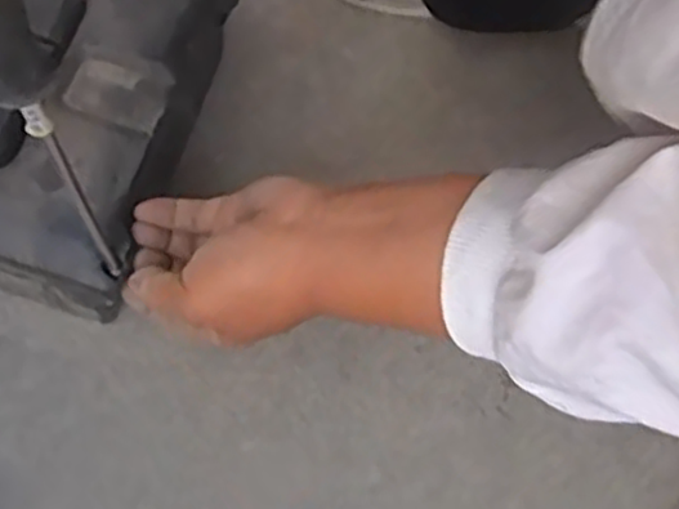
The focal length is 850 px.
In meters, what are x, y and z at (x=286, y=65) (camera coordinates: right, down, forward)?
(-0.038, -0.131, 0.579)

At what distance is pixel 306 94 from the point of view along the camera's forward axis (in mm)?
574

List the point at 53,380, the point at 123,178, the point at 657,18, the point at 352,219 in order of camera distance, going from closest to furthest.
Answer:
the point at 657,18 < the point at 352,219 < the point at 123,178 < the point at 53,380

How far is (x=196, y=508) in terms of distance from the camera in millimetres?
492

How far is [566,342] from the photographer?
0.28m

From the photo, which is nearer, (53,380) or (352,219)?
(352,219)

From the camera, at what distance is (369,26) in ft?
1.96

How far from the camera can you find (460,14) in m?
0.57

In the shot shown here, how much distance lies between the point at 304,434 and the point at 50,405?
0.15m

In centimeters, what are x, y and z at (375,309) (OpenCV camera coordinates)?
(1.3, 2.2, 35.1)

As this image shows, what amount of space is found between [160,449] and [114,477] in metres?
0.03

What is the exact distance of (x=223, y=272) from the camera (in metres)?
0.37

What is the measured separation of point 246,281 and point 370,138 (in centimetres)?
22.6

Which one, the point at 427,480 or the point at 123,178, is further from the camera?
the point at 427,480

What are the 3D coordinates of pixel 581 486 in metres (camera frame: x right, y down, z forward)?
(0.141, 0.136, 0.530)

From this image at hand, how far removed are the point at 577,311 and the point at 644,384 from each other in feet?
0.10

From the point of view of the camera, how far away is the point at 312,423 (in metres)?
0.51

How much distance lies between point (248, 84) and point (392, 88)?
0.323ft

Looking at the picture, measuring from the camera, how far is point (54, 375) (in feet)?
1.62

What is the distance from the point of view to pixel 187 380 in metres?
0.51

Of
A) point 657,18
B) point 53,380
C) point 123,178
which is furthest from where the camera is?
point 53,380

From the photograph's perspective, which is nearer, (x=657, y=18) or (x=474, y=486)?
(x=657, y=18)

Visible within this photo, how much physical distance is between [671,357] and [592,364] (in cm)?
2.5
